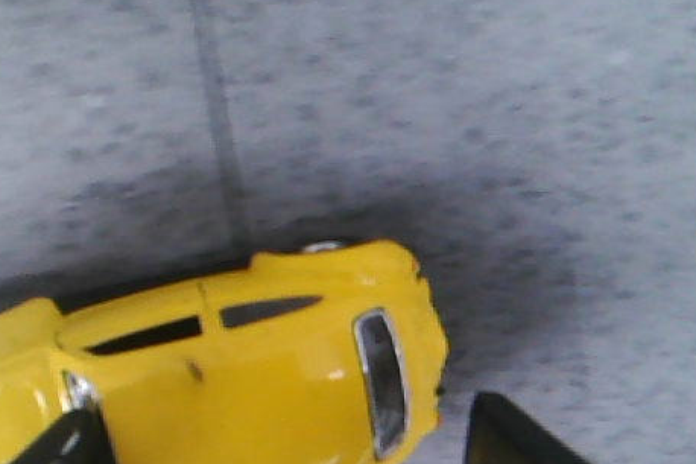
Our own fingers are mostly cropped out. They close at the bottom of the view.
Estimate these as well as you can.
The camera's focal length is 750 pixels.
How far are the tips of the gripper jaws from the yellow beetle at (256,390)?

roughly 0.5 inches

